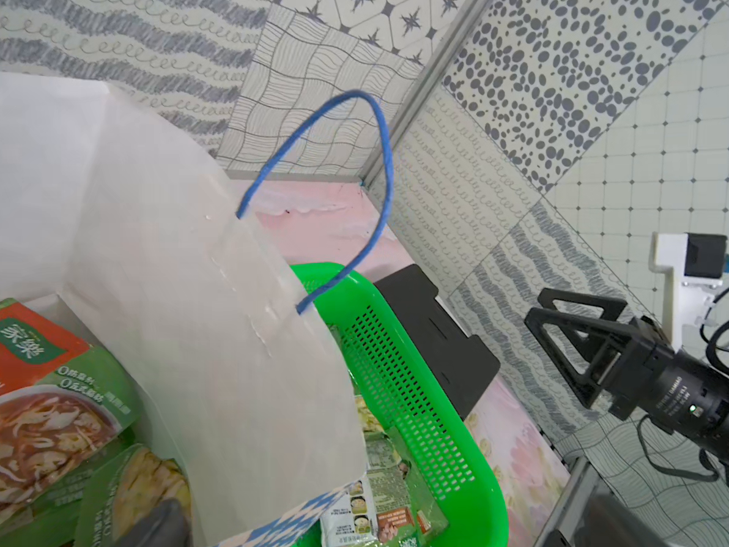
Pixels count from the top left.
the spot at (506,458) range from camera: 25.6 inches
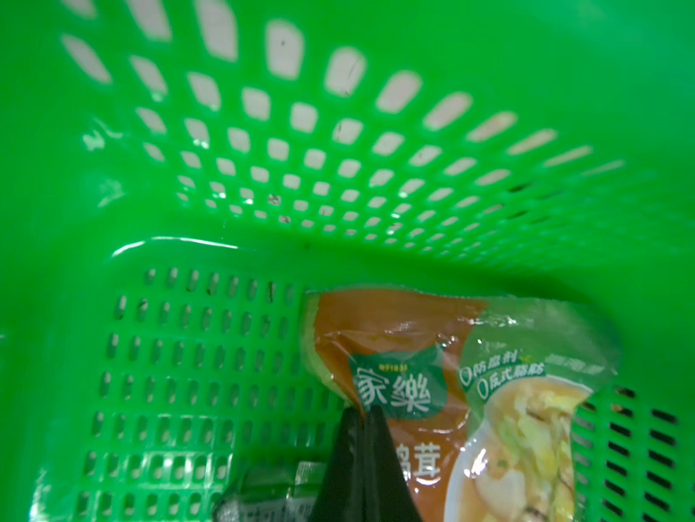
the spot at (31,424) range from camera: 3.7 inches
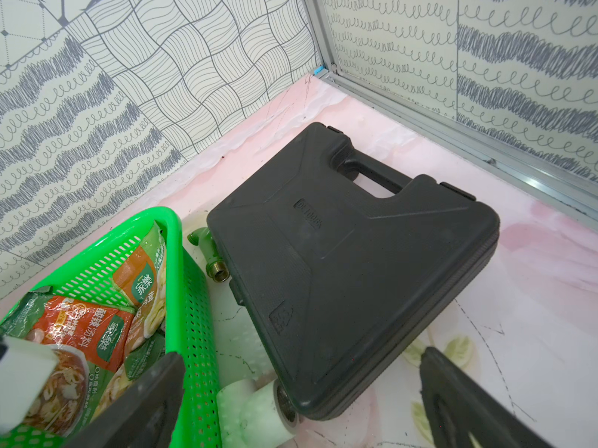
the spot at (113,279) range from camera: 12.7 inches
